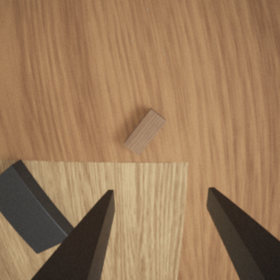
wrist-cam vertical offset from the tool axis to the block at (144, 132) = 0.8in up
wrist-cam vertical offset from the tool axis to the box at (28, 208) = 3.3in down
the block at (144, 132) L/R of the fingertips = left
